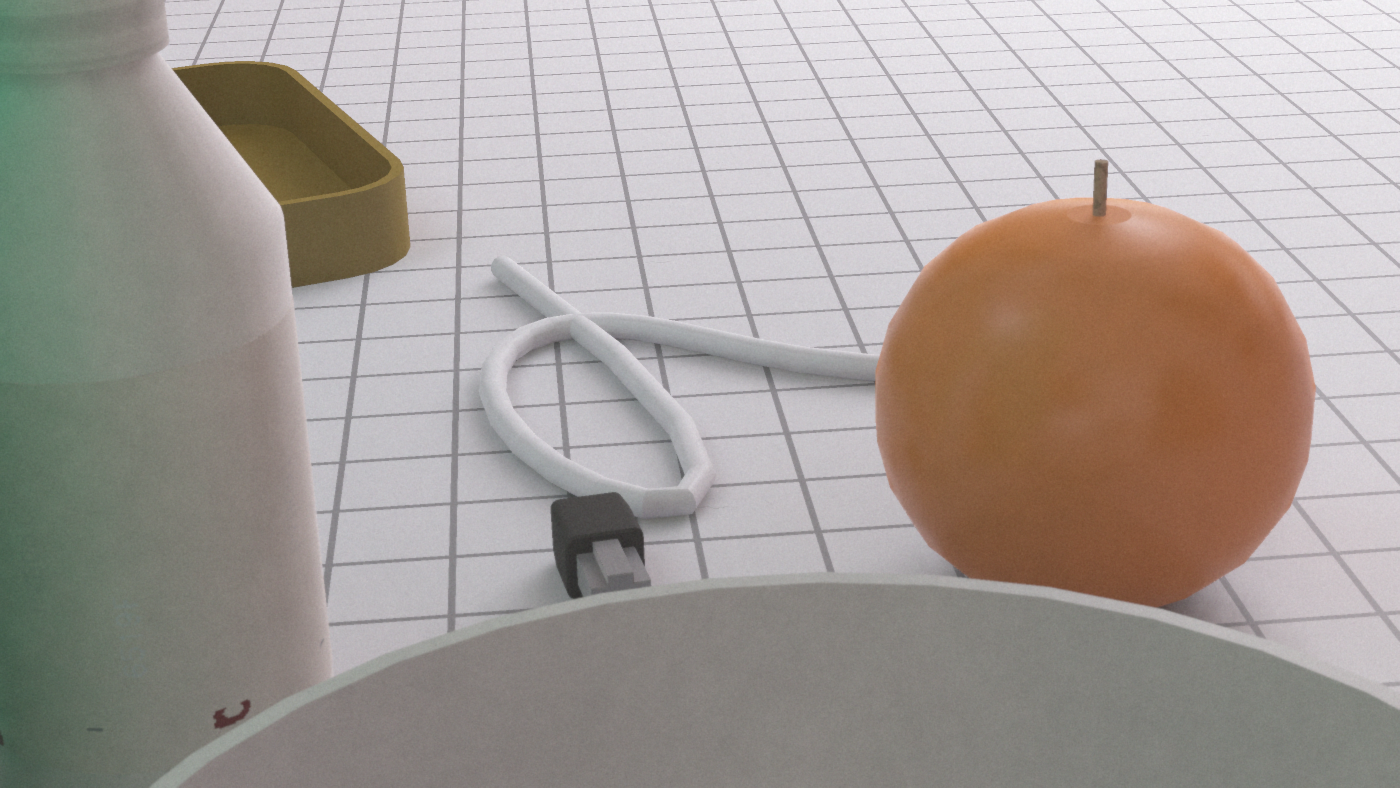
I want the one farther from the camera, point (x=558, y=316) or the plug at (x=597, y=545).
Answer:
Comparing point (x=558, y=316) with the plug at (x=597, y=545), the object at greater depth is point (x=558, y=316).
I want the one farther from the camera, point (x=1031, y=415) or point (x=31, y=207).
Answer:
Comparing point (x=1031, y=415) with point (x=31, y=207), the object at greater depth is point (x=1031, y=415).
I want the one farther from the camera, point (x=931, y=417) or point (x=919, y=80).
Answer:
Comparing point (x=931, y=417) with point (x=919, y=80), the object at greater depth is point (x=919, y=80).
I want the one farther from the camera, point (x=869, y=424) or point (x=213, y=108).
Answer:
Comparing point (x=869, y=424) with point (x=213, y=108), the object at greater depth is point (x=213, y=108).
Not the pixel distance, the real one: how far is the plug at (x=597, y=545) from point (x=1031, y=415)? Measure in cm.
Answer:
From the plug at (x=597, y=545) to point (x=1031, y=415) it is 9.3 centimetres.
